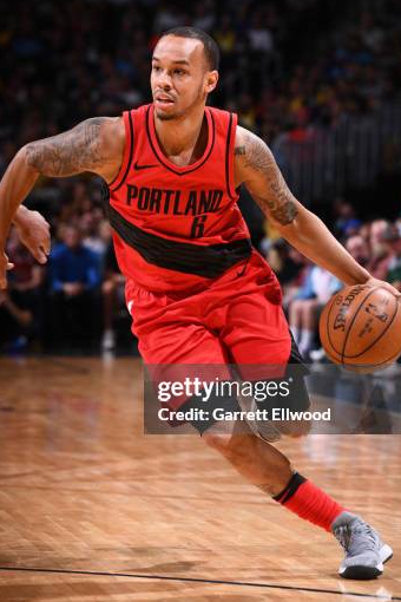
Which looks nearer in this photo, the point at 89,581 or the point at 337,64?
the point at 89,581

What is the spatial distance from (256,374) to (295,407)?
0.19 m

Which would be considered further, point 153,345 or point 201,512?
point 201,512

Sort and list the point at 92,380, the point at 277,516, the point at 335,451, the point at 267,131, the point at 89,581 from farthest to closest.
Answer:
the point at 267,131 > the point at 92,380 > the point at 335,451 > the point at 277,516 > the point at 89,581

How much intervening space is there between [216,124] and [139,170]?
380 millimetres

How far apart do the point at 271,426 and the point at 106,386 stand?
1080cm

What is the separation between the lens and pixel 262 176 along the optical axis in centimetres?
850

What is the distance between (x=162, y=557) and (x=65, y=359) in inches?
566

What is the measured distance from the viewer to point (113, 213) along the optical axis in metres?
8.61

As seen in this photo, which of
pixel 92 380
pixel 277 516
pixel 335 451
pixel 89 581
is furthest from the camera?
pixel 92 380

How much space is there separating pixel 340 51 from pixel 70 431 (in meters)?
18.1

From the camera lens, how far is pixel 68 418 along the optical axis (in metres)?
16.0

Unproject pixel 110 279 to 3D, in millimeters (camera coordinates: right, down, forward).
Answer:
(-953, -231, 24639)

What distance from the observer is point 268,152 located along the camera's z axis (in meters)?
8.47

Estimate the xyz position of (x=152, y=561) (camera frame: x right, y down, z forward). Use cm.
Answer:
(-18, 96, 863)

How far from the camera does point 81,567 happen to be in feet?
27.6

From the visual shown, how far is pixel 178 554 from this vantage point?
29.0ft

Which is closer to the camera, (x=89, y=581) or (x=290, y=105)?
(x=89, y=581)

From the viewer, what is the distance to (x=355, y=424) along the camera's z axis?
15579 millimetres

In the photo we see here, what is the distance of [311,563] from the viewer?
28.0 ft

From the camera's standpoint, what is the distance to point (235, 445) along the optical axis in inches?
318

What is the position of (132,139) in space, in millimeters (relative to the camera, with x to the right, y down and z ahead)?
(-243, -576, 8338)

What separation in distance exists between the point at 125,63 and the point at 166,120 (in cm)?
2468
